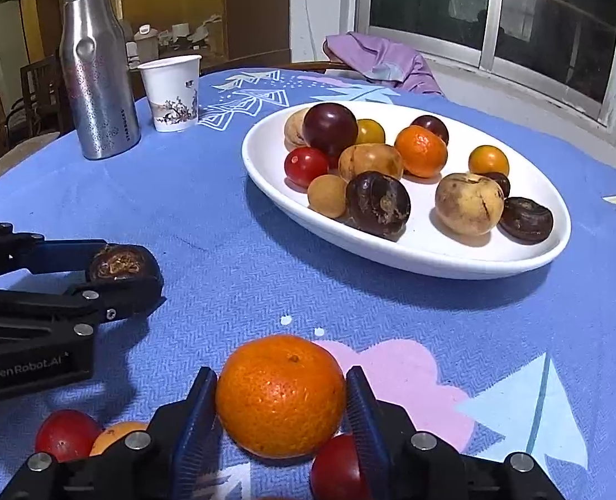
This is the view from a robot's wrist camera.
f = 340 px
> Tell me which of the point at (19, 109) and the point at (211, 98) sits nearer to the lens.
the point at (211, 98)
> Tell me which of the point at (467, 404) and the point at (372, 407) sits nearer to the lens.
the point at (372, 407)
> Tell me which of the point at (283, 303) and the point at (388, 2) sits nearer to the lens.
the point at (283, 303)
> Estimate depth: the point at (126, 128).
31.5 cm
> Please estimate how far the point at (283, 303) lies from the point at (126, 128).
27.9 cm
